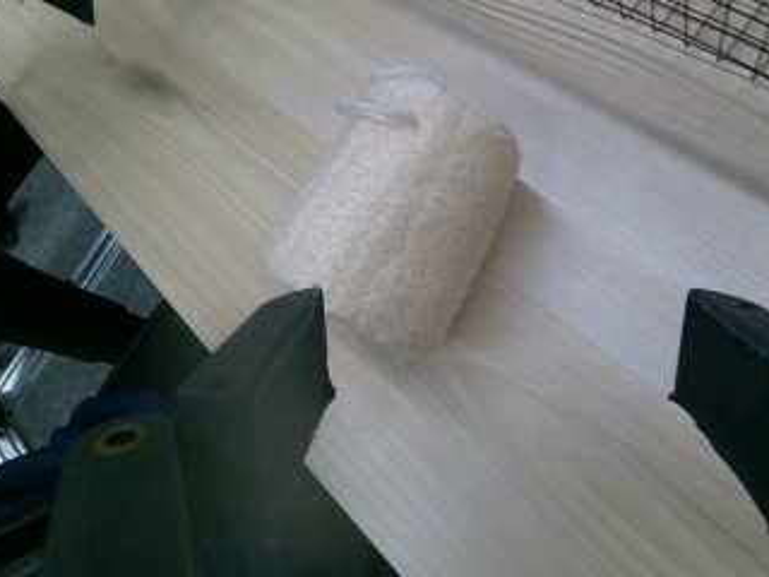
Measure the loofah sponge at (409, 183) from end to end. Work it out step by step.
Real size ≈ 7.3 cm
Edge pixels: (342, 319), (452, 99)
Size in pixels = √((452 − 342)² + (319 − 99)²) = 246 px
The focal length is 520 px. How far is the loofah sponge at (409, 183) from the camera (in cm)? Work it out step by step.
Distance from the camera = focal length × real size ÷ size in pixels = 520 × 7.3 ÷ 246 = 15.4 cm
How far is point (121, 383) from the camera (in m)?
0.474
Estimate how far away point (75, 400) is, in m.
1.201
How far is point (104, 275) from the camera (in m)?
1.121
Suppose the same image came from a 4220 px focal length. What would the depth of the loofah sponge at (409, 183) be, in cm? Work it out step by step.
Distance from the camera = focal length × real size ÷ size in pixels = 4220 × 7.3 ÷ 246 = 125.2 cm
